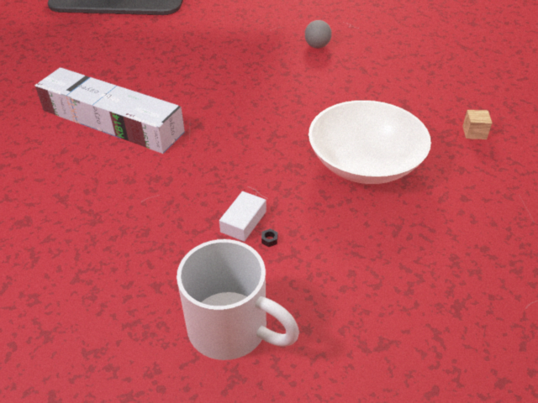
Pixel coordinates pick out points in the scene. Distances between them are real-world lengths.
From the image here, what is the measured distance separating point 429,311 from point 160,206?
29.7cm

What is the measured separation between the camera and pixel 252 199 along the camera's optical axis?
0.605 m

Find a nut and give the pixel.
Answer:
(267, 234)

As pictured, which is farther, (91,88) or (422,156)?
(91,88)

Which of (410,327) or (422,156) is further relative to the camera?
(422,156)

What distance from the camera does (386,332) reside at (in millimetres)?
512

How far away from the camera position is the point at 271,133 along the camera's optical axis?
71.4cm

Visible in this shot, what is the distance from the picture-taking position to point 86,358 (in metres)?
0.497

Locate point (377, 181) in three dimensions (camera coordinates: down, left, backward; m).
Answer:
(-0.021, -0.114, -0.612)

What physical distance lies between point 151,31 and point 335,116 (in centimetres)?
37.0

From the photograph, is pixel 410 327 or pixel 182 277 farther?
pixel 410 327

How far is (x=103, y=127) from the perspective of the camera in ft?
2.327

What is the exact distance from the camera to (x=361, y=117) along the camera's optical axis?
2.285ft

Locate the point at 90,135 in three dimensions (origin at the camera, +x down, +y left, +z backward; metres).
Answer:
(-0.081, 0.220, -0.714)

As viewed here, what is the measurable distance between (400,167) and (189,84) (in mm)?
316

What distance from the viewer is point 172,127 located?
0.687 m

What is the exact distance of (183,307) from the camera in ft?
1.549

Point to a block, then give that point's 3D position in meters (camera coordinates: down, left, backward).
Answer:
[243,216], at (0.015, 0.026, -0.588)

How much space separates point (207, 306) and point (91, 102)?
361 mm
